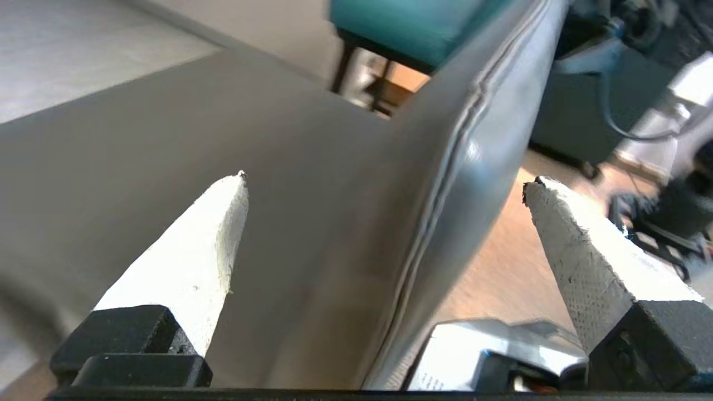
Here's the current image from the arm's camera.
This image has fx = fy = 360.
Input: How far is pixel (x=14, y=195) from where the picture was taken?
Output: 31.2 centimetres
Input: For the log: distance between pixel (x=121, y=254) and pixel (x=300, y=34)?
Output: 143.2 centimetres
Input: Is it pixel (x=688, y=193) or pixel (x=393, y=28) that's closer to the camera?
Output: Pixel (x=688, y=193)
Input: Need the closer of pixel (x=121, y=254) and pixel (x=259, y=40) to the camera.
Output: Pixel (x=121, y=254)
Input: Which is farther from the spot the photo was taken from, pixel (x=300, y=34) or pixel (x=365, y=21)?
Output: Pixel (x=300, y=34)
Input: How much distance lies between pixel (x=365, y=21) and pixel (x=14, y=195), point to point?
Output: 69.0 centimetres
